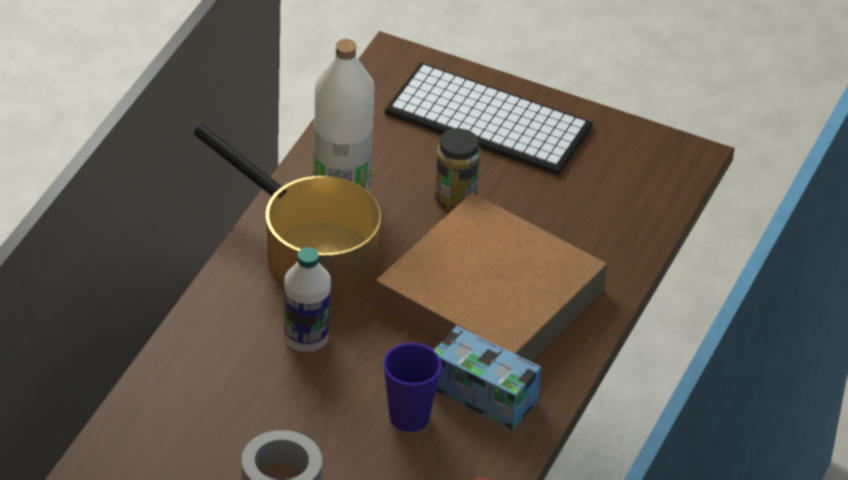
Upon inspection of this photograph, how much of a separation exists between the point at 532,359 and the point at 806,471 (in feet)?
2.33

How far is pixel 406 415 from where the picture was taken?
463.6cm

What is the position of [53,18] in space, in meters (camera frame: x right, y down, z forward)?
(-0.707, -0.423, 6.252)

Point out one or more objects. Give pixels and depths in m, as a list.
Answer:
- bottle (307, 303): 4.705 m
- cup (411, 385): 4.581 m

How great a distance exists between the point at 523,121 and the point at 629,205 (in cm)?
23.2

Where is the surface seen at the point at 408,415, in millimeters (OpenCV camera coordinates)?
(-22, 248, 4635)

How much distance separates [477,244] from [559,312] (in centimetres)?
17.8

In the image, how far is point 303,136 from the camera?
511.1 centimetres

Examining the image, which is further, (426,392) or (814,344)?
(814,344)

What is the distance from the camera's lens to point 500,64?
6209mm

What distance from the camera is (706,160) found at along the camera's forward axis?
5.11 meters

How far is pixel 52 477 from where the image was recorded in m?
4.57

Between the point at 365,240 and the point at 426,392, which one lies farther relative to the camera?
the point at 365,240

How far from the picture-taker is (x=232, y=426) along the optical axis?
15.285 ft

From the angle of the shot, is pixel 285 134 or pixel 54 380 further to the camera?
pixel 285 134

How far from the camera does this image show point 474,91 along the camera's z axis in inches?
204.08

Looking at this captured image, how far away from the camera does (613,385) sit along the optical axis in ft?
18.41

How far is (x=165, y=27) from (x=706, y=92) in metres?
1.04
